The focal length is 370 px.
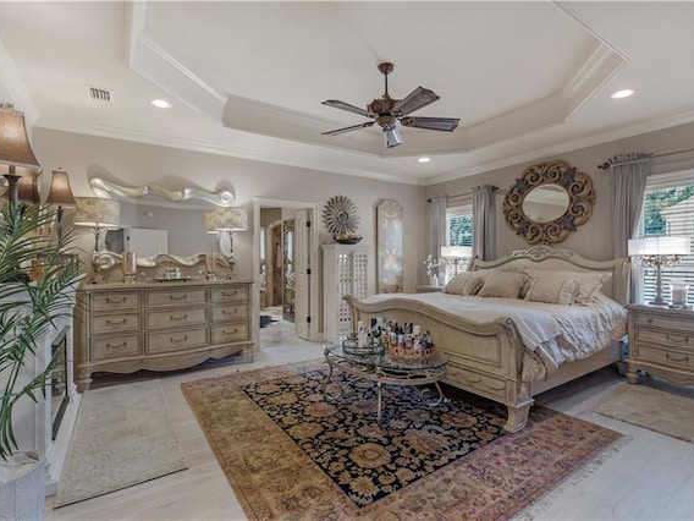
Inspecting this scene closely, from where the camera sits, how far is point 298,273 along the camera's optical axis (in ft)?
19.6

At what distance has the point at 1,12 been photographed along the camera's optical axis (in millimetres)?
2296

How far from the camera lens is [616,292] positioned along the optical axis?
13.0 ft

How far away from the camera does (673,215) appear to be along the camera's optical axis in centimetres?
381

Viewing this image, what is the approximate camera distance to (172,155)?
453cm

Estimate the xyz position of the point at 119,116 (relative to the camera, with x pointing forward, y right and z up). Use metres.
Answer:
(3.85, -2.32, 1.46)

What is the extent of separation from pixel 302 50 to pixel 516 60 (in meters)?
1.83

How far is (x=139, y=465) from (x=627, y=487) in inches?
113

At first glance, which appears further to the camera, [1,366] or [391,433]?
[391,433]

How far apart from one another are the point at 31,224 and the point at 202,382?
2.64m

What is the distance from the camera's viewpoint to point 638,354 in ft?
11.7

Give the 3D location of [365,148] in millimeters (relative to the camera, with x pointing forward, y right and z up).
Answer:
(5178, 271, 1565)

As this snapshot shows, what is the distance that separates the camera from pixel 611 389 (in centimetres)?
347

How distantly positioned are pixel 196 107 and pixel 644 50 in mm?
3737

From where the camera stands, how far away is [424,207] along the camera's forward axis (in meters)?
6.79

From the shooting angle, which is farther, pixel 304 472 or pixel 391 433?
pixel 391 433

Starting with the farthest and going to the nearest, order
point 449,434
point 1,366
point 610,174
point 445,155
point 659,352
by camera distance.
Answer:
point 445,155
point 610,174
point 659,352
point 449,434
point 1,366

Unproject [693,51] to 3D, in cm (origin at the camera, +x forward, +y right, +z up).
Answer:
(261, 252, 151)

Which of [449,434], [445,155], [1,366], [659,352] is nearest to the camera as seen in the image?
[1,366]

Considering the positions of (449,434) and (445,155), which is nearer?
(449,434)

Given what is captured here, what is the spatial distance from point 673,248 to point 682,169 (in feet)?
3.22

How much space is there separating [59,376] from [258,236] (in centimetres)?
274

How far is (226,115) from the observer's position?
4050 mm
